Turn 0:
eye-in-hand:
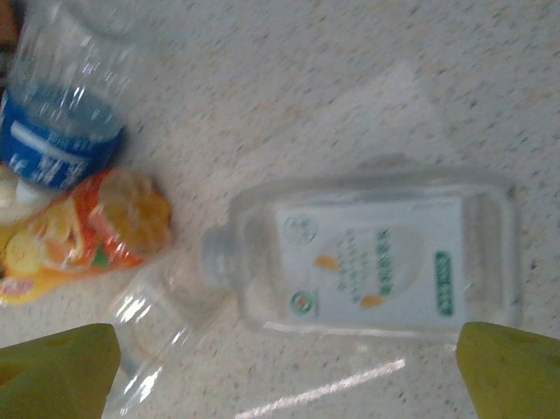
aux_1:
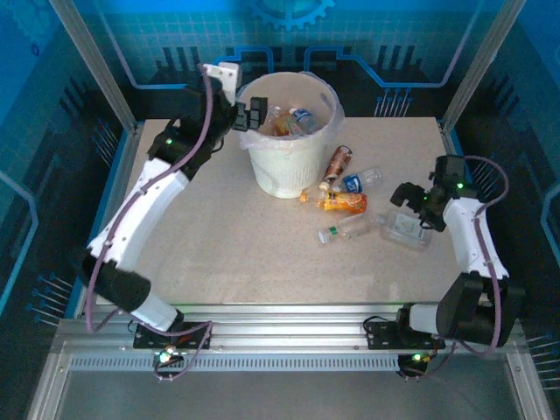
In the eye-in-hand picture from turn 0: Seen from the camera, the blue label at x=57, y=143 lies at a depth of 20.8 centimeters.
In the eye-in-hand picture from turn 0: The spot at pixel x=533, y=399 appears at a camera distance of 6.7 centimeters.
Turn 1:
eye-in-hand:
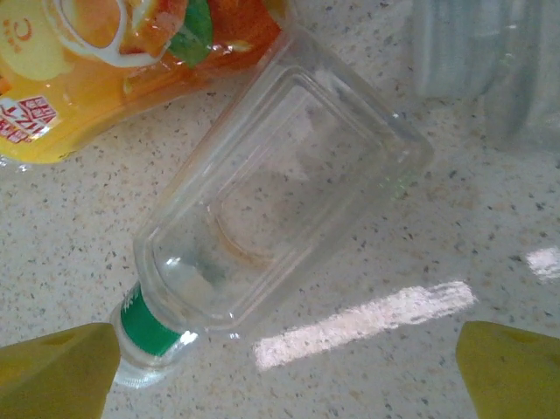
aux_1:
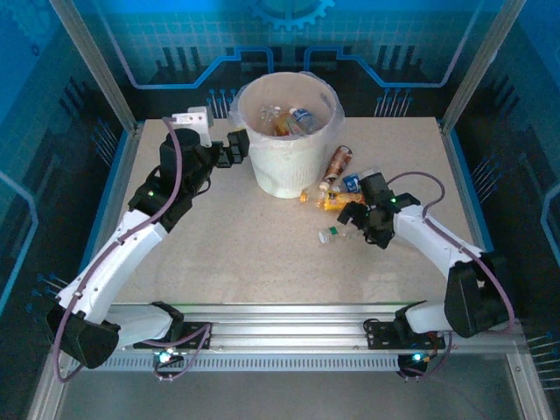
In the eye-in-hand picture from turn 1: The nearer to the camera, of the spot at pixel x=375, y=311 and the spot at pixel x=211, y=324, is the spot at pixel x=211, y=324.
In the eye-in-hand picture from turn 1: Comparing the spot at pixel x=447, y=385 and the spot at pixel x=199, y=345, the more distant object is the spot at pixel x=199, y=345.
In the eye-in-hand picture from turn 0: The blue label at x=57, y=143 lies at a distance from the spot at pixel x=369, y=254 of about 19.5 centimeters.
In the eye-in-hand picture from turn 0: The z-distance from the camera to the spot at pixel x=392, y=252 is 16.3 centimeters.
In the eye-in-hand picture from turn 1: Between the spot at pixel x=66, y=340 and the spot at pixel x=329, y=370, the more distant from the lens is the spot at pixel x=329, y=370.
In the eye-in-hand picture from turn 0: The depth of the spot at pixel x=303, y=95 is 21.8 centimeters.
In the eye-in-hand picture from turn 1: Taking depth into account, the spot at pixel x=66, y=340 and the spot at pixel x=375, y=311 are 12.7 centimeters apart.
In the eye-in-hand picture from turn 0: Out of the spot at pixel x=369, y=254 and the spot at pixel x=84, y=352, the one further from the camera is the spot at pixel x=369, y=254.
